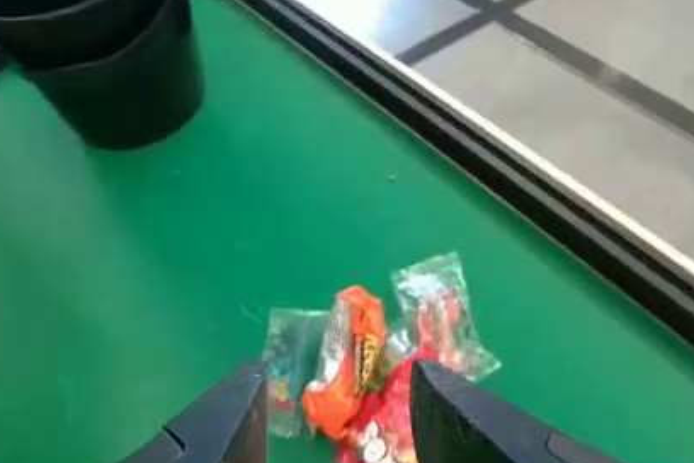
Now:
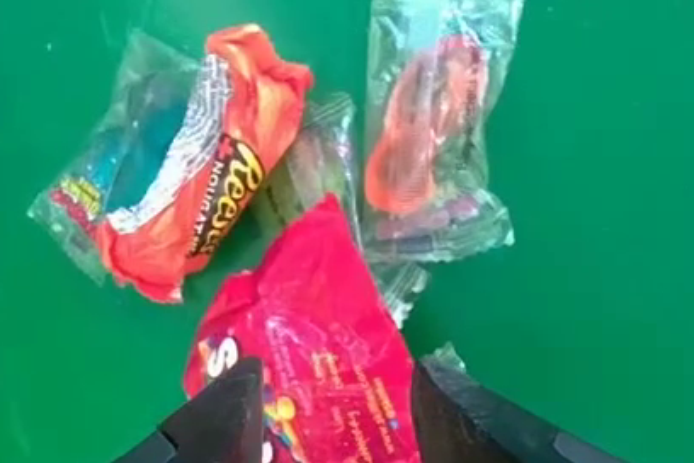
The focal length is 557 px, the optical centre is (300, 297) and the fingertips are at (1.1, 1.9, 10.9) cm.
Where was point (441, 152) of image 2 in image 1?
[453, 334]
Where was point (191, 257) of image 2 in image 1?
[354, 399]
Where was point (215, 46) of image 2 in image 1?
[341, 296]
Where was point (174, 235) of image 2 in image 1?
[344, 387]
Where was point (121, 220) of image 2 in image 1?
[312, 386]
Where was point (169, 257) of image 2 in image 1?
[344, 400]
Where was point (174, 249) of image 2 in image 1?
[346, 395]
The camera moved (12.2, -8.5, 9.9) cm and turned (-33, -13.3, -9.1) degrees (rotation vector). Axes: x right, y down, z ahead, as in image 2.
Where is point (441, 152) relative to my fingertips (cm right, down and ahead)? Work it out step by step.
Same point in image 1: (453, 334)
Lens distortion: small
Corrected for the turn = (453, 334) rotated by (33, 13.3, 9.1) degrees = (660, 15)
Parallax in x = 660 - 441 = 219 px
Pixels from centre = 660 - 300 = 360 px
Depth = (focal length * move right - pixels from centre * move ahead) / parallax = (557 * 12.2 - 360 * 9.9) / 219 = (6795.4 - 3564) / 219 = 3231.4 / 219 = 14.8 cm
Right of the camera = (x - centre x) * depth / focal length = (441 - 300) * 14.8 / 557 = 3.7 cm
Down from the camera = (y - centre y) * depth / focal length = (152 - 297) * 14.8 / 557 = -3.9 cm
Offset = (right, down, depth) - fingertips = (3.7, -3.9, 14.8) - (1.1, 1.9, 10.9) = (2.6, -5.8, 3.9) cm
Between the fingers? no
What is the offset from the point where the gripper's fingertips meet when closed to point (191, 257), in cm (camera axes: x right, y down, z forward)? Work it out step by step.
Same point in image 1: (354, 399)
Lens distortion: small
Corrected for the turn = (354, 399) rotated by (33, 13.3, 9.1) degrees = (510, 82)
Parallax in x = 510 - 191 = 319 px
Pixels from centre = 510 - 300 = 210 px
Depth = (focal length * move right - pixels from centre * move ahead) / parallax = (557 * 12.2 - 210 * 9.9) / 319 = (6795.4 - 2079) / 319 = 4716.4 / 319 = 14.8 cm
Right of the camera = (x - centre x) * depth / focal length = (191 - 300) * 14.8 / 557 = -2.9 cm
Down from the camera = (y - centre y) * depth / focal length = (257 - 297) * 14.8 / 557 = -1.1 cm
Offset = (right, down, depth) - fingertips = (-2.9, -1.1, 14.8) - (1.1, 1.9, 10.9) = (-4.0, -3.0, 3.9) cm
Between the fingers? no
